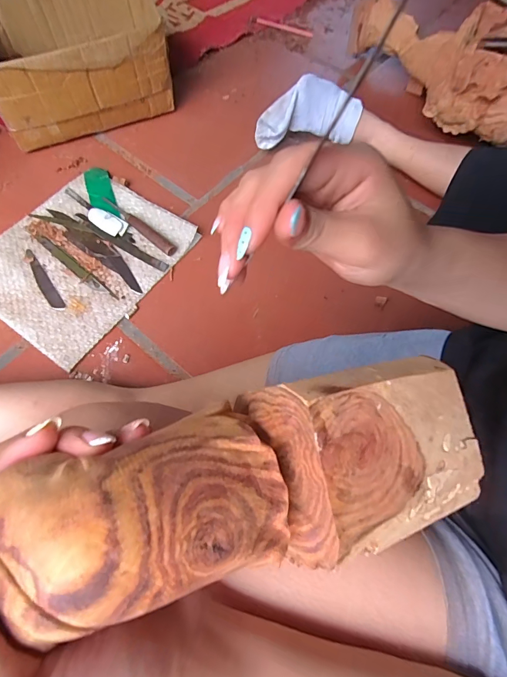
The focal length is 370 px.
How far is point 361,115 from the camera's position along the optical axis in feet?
2.152

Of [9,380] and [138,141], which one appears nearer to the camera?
[9,380]

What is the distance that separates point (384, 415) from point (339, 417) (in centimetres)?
2.9

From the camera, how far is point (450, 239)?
0.796ft

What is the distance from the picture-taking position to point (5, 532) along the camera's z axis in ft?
0.378

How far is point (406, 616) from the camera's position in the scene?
22.9 centimetres

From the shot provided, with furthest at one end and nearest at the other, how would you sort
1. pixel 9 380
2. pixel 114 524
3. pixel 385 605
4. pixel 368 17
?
1. pixel 368 17
2. pixel 9 380
3. pixel 385 605
4. pixel 114 524

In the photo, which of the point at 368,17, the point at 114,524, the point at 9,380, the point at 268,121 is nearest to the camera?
the point at 114,524

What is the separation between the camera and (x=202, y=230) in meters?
0.626

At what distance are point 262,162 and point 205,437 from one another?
2.209ft

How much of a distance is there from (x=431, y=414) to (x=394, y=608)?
0.124 meters

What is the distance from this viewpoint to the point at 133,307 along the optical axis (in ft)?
1.851

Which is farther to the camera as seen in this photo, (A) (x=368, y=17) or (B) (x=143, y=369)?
(A) (x=368, y=17)

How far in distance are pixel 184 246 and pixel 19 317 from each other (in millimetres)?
277

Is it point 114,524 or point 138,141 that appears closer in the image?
point 114,524

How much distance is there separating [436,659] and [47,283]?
62.9 cm

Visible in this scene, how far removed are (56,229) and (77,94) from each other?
0.849 feet

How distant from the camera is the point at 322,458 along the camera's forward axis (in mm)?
160

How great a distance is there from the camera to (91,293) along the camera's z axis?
1.879 ft

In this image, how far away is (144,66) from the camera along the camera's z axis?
665mm

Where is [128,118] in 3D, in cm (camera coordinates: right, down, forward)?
(-25.6, -44.9, 73.3)

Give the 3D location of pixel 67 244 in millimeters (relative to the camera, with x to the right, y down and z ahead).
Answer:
(-317, -160, 610)

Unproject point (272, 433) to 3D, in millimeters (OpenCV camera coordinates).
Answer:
(9, 44, 175)
